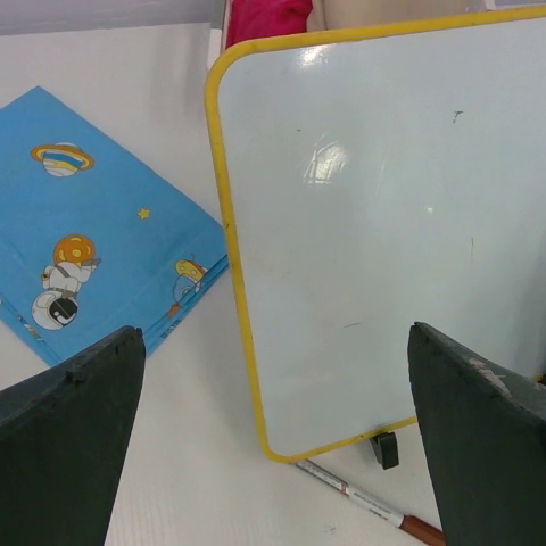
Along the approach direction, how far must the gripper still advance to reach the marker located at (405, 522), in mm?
8
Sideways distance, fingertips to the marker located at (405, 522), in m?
right 0.096
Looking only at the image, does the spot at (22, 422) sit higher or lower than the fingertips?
lower
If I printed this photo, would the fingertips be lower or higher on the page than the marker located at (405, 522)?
higher
